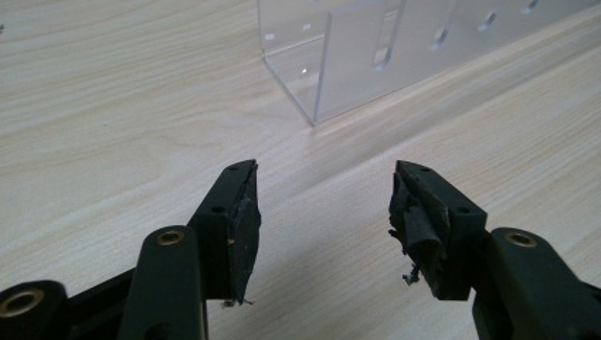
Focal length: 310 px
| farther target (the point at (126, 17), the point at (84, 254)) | the point at (126, 17) |
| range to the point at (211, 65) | 197 mm |
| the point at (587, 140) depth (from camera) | 181 mm |
